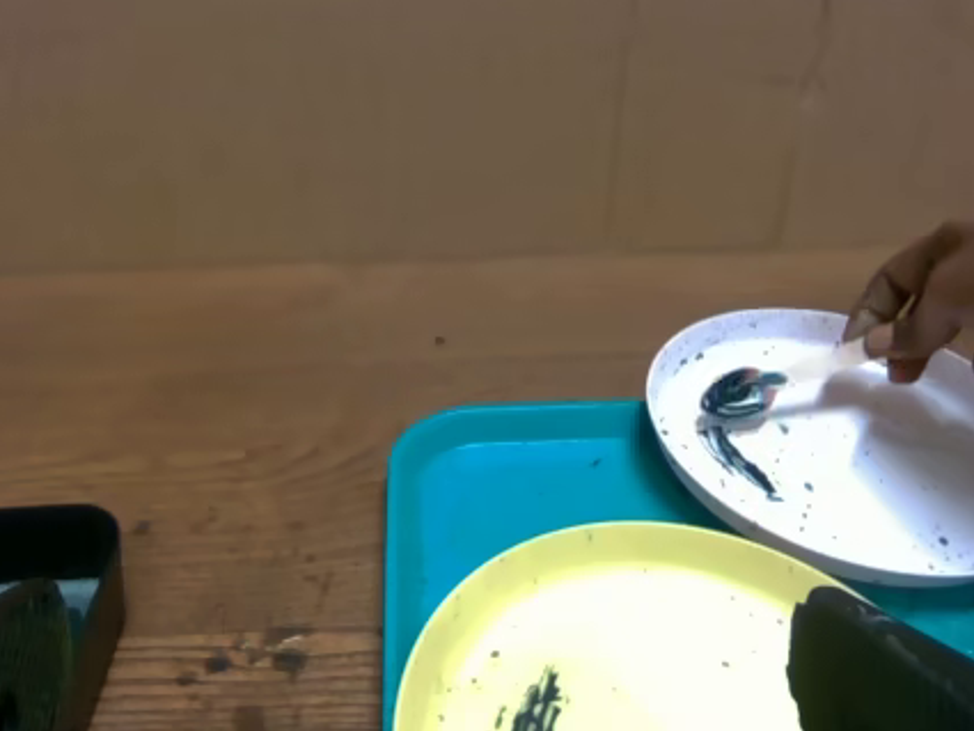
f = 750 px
Operator: fingers to the tray seen at column 507, row 470 how far
Robot: approx. 28.4 cm
Operator: Should the jaws be shifted right to match up with the white plate seen at column 920, row 470? (Y/N)
Robot: Y
Operator: Along the direction of approach, how far does the white plate seen at column 920, row 470 lie ahead of the tips?
Robot: approx. 22.5 cm
